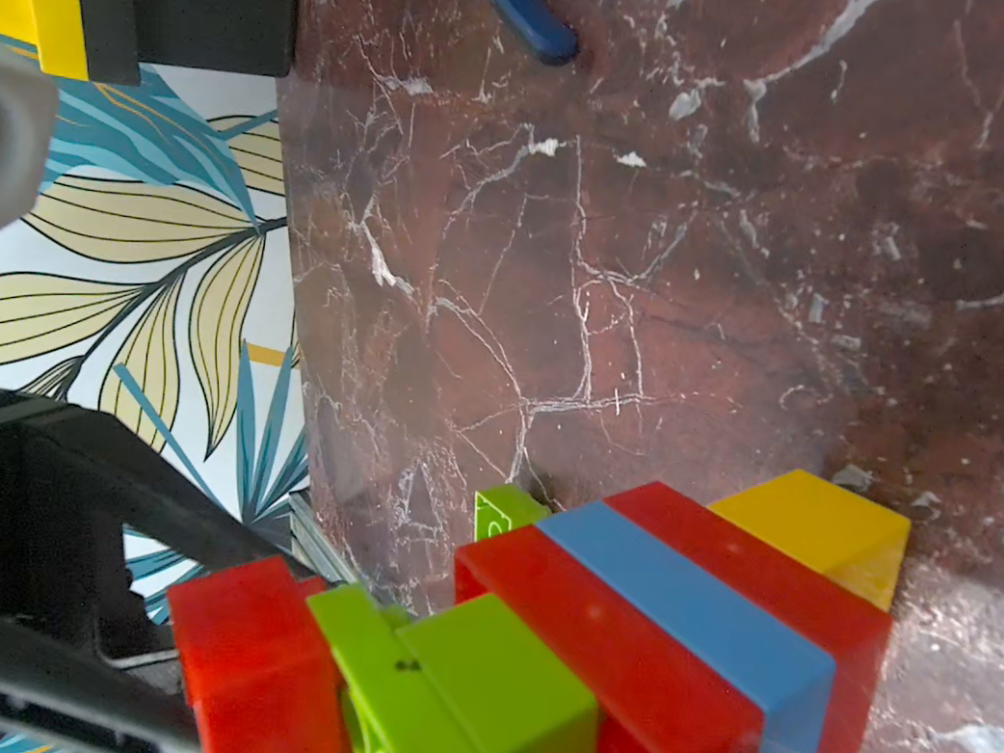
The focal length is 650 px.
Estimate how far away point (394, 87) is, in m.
0.363
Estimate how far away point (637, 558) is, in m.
0.129
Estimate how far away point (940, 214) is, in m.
0.146
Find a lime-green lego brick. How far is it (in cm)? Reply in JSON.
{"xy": [524, 711], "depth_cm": 9.4}
